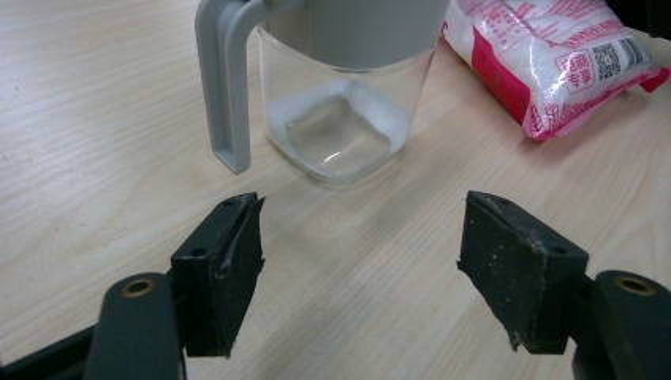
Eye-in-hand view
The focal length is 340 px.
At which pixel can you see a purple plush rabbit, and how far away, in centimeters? not in frame
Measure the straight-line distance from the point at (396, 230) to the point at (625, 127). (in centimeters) 20.7
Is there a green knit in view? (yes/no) no
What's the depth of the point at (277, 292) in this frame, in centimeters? 13.9
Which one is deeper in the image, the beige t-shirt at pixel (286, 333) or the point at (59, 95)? not visible
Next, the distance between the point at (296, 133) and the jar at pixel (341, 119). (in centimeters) 2.8
